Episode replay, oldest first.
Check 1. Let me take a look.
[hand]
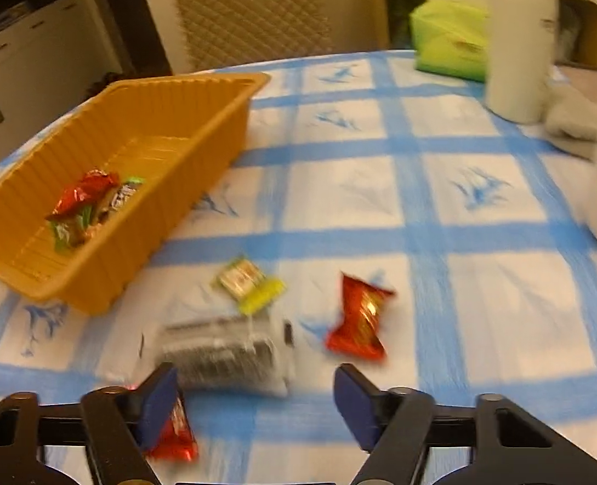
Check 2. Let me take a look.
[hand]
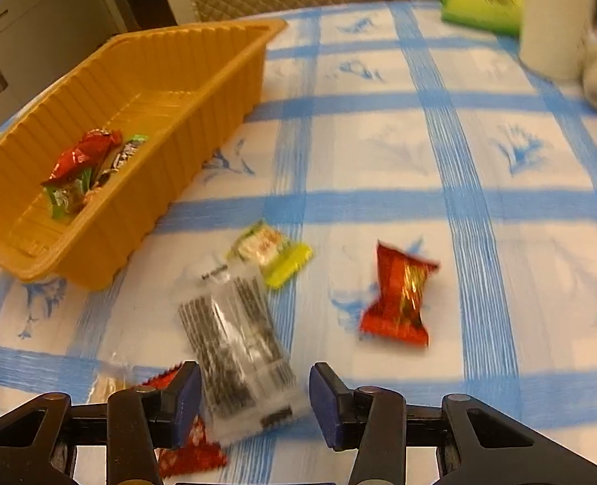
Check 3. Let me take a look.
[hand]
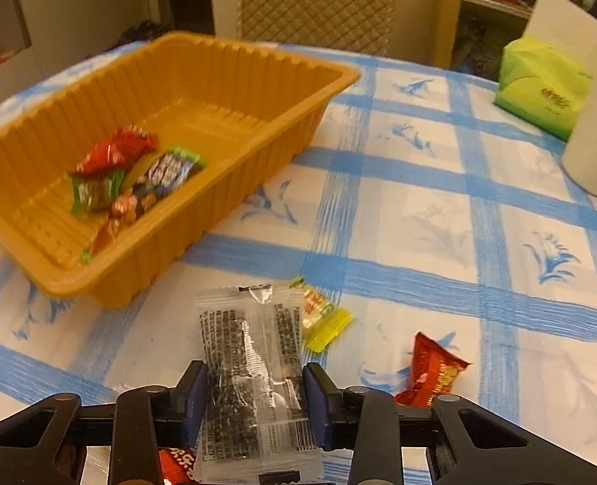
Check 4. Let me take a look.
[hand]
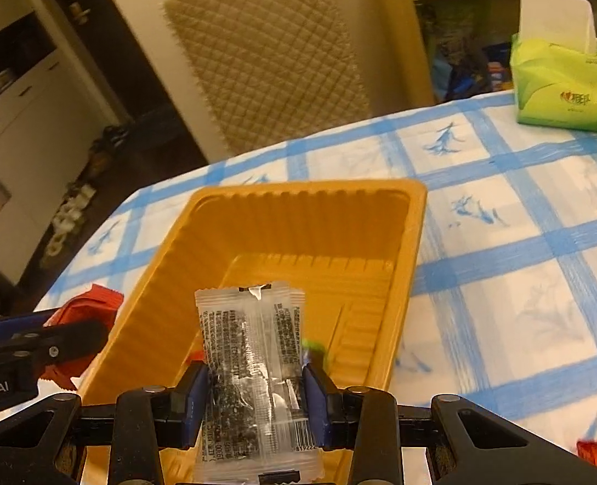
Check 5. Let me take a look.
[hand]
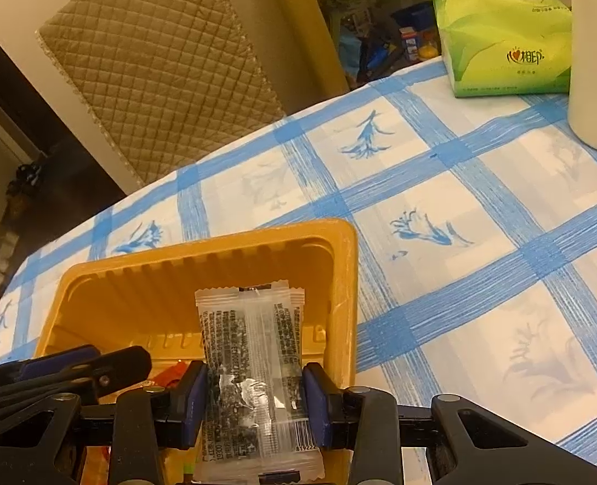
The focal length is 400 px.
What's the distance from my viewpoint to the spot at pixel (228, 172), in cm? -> 38.2 centimeters
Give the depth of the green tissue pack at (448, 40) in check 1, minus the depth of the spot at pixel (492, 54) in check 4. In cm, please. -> -57.2 centimeters
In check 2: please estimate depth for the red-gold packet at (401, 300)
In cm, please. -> 18.4 centimeters
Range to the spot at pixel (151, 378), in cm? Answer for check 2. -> 19.4 centimeters
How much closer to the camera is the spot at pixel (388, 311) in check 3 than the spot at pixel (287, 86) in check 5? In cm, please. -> 97.4 centimeters
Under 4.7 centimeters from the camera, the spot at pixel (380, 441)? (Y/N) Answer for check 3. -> N
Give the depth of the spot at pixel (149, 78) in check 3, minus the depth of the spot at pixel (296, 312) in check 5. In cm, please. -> 20.9 centimeters
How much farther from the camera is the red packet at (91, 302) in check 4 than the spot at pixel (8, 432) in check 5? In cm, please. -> 13.2 centimeters
